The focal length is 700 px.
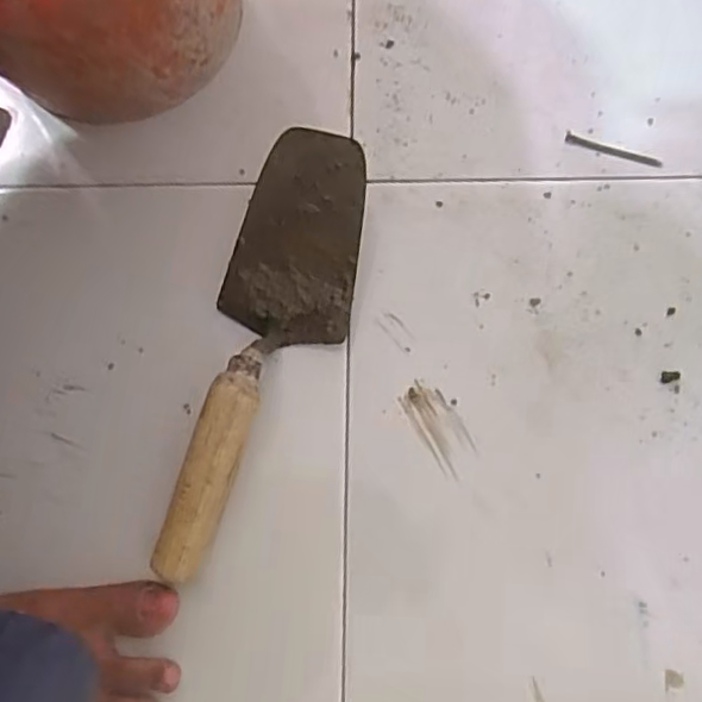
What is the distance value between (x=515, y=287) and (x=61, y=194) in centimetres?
33.3

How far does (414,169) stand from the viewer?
0.50m

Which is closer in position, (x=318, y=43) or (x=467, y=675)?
(x=467, y=675)

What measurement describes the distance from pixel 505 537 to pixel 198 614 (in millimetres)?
200

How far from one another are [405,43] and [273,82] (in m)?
0.10

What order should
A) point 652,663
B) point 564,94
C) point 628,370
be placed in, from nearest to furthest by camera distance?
point 652,663 → point 628,370 → point 564,94

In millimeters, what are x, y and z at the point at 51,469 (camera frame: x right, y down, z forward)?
(-195, 78, 475)

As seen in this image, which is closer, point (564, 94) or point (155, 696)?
point (155, 696)

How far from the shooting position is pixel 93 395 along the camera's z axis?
484 mm

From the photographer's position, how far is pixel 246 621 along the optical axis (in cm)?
44.3

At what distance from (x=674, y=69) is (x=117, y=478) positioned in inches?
19.41

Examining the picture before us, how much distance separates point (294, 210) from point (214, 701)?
312 mm

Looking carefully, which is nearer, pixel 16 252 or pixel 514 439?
pixel 514 439

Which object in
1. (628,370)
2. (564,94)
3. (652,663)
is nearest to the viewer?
(652,663)

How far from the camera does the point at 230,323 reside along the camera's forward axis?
1.608 ft

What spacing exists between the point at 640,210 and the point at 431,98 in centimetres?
17.3

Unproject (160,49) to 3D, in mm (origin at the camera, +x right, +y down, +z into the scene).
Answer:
(-120, -192, 463)

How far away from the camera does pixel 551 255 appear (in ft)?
1.57

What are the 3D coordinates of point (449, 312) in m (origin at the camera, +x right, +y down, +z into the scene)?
(0.068, -0.026, 0.471)

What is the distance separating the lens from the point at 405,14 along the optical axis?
0.54 meters

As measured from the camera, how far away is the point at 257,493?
0.46m

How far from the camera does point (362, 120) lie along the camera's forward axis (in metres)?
0.52

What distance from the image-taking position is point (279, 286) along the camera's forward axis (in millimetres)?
467
